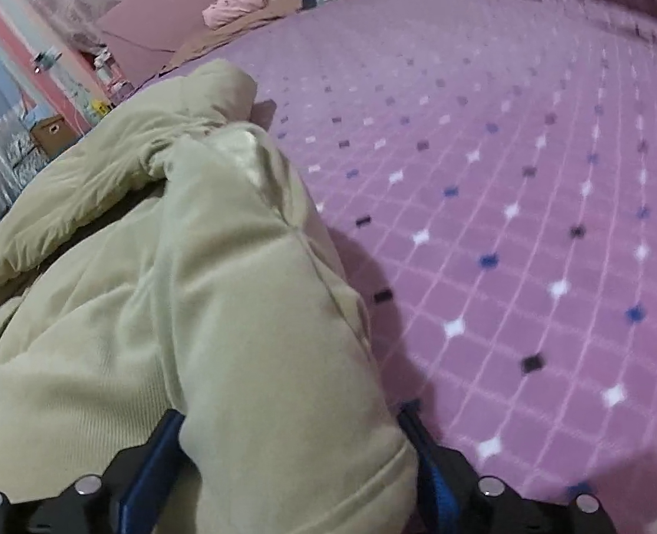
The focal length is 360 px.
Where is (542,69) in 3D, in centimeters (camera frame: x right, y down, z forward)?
(19.3, -18.1, 24.7)

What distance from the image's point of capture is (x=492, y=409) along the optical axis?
0.101m

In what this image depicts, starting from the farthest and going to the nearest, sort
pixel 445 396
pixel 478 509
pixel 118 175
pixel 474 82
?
pixel 474 82 → pixel 118 175 → pixel 445 396 → pixel 478 509

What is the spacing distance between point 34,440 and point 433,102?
319 mm

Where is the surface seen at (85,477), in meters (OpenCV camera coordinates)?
(-0.057, 0.048, 0.061)

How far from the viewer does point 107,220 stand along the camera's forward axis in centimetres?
23.7

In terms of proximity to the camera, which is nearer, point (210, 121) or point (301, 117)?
point (210, 121)

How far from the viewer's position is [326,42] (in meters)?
0.551

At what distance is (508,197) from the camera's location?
0.531ft

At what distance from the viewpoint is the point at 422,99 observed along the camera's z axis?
26.5cm

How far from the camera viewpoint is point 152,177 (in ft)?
0.747

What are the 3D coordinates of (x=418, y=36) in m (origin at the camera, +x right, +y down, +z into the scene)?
(0.127, -0.312, 0.408)

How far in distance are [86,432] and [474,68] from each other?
38.0cm

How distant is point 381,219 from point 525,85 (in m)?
0.189

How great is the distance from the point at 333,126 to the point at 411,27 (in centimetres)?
33.1

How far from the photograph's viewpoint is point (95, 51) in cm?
151.7

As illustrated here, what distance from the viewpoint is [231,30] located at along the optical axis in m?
1.303

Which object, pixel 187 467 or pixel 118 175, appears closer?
pixel 187 467

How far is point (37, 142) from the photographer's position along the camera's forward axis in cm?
155.3

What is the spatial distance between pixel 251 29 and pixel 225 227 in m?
1.569

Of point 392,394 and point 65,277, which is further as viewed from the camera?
point 65,277

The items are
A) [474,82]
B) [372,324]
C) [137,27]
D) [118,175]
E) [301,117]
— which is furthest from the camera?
[137,27]

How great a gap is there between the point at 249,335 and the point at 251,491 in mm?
37
